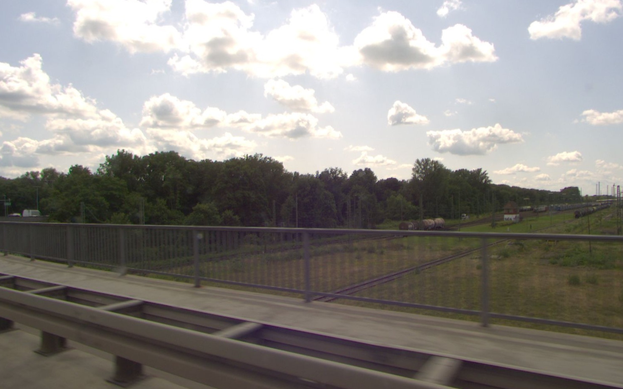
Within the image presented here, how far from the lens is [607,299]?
39008 millimetres

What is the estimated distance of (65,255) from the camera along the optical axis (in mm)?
10066

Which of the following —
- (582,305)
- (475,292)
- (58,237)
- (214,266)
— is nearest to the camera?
(214,266)

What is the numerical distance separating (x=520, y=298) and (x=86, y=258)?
41.6 m

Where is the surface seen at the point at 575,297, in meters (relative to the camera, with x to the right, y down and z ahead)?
(26.54, 9.97, 40.08)

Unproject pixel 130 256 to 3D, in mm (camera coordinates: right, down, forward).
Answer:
(-3560, 1173, 8223)

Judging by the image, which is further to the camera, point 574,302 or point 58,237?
point 574,302

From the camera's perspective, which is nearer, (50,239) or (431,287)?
(50,239)

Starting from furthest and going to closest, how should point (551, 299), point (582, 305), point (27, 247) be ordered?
point (551, 299)
point (582, 305)
point (27, 247)

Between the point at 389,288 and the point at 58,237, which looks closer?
the point at 58,237

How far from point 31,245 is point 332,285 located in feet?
133

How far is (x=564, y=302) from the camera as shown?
3852 centimetres

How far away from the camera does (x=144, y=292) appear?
22.5 feet

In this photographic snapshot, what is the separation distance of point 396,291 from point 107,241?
39289 millimetres

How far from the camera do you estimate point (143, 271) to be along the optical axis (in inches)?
317

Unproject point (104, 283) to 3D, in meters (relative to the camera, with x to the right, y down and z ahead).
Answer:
(-3.84, 1.59, 7.74)

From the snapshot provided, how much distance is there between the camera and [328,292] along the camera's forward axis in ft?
154

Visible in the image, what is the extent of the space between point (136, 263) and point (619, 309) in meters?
42.1

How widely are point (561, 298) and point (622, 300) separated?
5.11 meters

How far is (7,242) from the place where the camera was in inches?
507

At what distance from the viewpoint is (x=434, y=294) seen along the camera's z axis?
43347 mm

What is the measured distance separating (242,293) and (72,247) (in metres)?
37.3

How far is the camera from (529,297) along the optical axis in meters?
40.8
